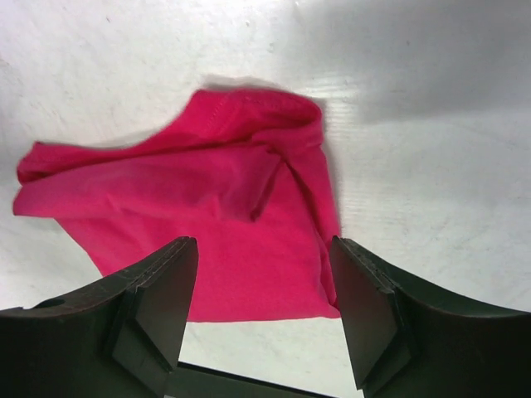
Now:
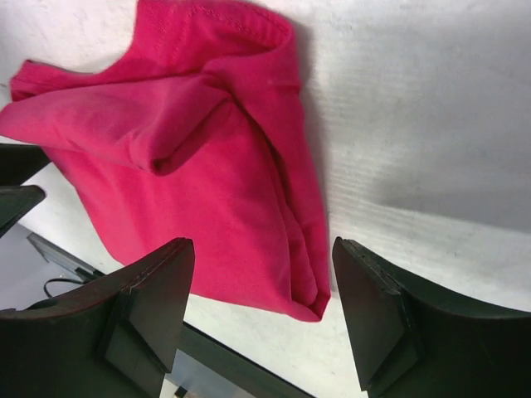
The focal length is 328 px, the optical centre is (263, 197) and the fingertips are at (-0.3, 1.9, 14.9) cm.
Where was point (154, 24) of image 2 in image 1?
[205, 110]
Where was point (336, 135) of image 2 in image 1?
[347, 171]
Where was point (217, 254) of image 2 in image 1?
[262, 279]
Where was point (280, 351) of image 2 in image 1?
[294, 360]
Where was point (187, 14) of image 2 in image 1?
[237, 102]
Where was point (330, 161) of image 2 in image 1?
[342, 190]
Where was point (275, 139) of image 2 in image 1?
[309, 182]
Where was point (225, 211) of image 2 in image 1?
[270, 242]
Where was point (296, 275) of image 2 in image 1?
[325, 281]
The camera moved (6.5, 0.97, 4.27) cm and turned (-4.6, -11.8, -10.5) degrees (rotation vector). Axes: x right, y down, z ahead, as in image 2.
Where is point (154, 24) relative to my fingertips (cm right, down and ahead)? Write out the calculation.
In image 1: (205, 110)
Lens distortion: small
Without the rotation = (205, 110) rotated by (4.6, 11.8, 10.5) degrees = (292, 79)
Shift in x = 292 − 154 = 138 px
Pixels from centre = 292 − 263 = 29 px
Depth = (focal length × move right − pixels from centre × move ahead) / shift = (328 × 6.5 − 29 × 4.27) / 138 = (2132 − 123.83) / 138 = 2008.17 / 138 = 14.6 cm
Right of the camera = (x − centre x) × depth / focal length = (154 − 263) × 14.6 / 328 = -4.9 cm
Down from the camera = (y − centre y) × depth / focal length = (24 − 197) × 14.6 / 328 = -7.7 cm
From the fingertips = (right, down, depth) − fingertips = (-4.9, -7.7, 14.6) − (-0.3, 1.9, 14.9) = (-4.6, -9.6, -0.3) cm
If I closed now, would that point be between the fingertips? no
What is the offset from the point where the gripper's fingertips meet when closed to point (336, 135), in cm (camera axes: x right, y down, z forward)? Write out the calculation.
In image 1: (347, 171)
Lens distortion: small
Without the rotation = (347, 171) rotated by (4.6, 11.8, 10.5) degrees = (431, 165)
Shift in x = 431 − 336 = 95 px
Pixels from centre = 431 − 263 = 168 px
Depth = (focal length × move right − pixels from centre × move ahead) / shift = (328 × 6.5 − 168 × 4.27) / 95 = (2132 − 717.36) / 95 = 1414.64 / 95 = 14.9 cm
Right of the camera = (x − centre x) × depth / focal length = (336 − 263) × 14.9 / 328 = 3.3 cm
Down from the camera = (y − centre y) × depth / focal length = (135 − 197) × 14.9 / 328 = -2.8 cm
From the fingertips = (right, down, depth) − fingertips = (3.3, -2.8, 14.9) − (-0.3, 1.9, 14.9) = (3.6, -4.7, 0.0) cm
If I closed now, would that point be between the fingertips? no
